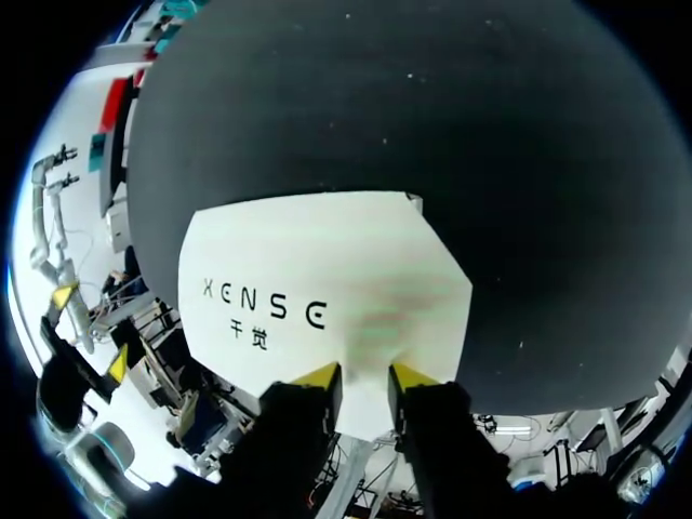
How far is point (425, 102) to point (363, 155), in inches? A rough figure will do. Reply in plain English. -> That's roughly 2 inches.
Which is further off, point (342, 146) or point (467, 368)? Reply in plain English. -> point (467, 368)
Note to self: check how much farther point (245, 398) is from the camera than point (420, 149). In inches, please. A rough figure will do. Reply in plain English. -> Roughly 83 inches.
